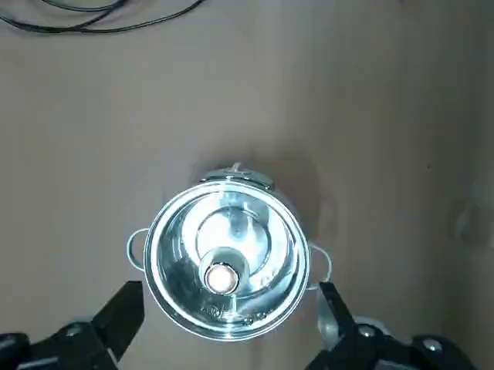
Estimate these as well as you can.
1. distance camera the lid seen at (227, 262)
Close to 15.9 in.
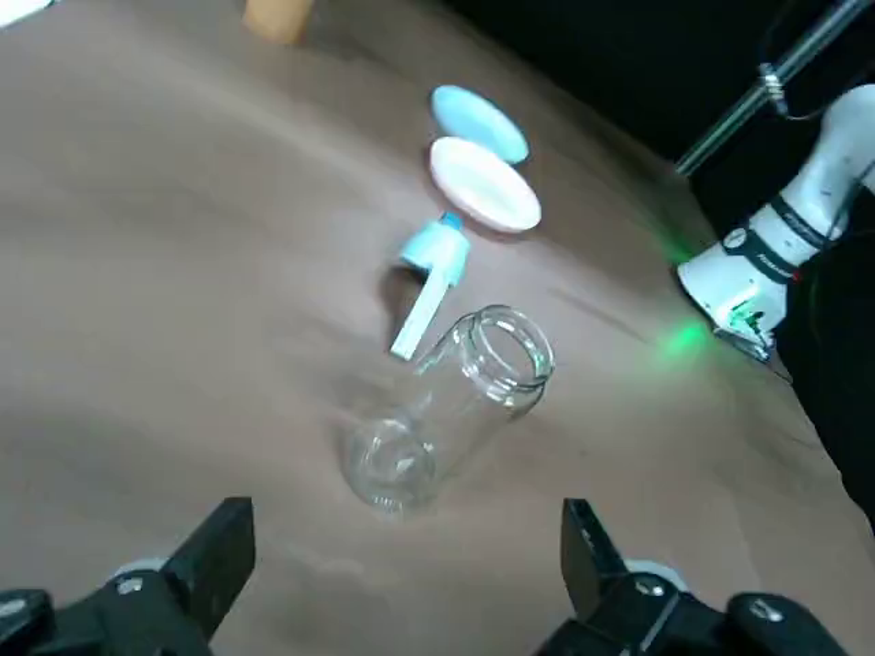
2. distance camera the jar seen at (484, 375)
Close to 11.9 in.
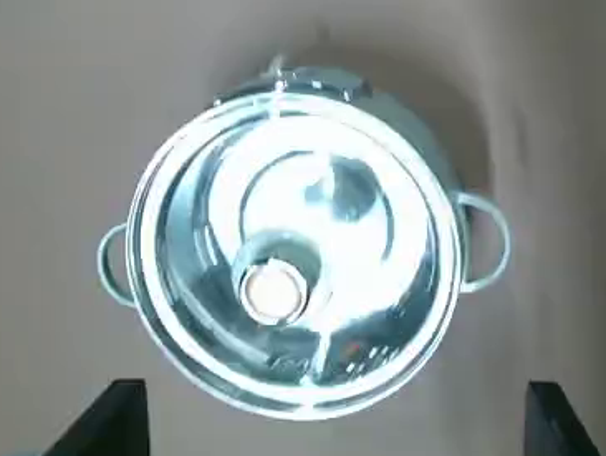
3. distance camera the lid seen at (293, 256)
Close to 16.5 in.
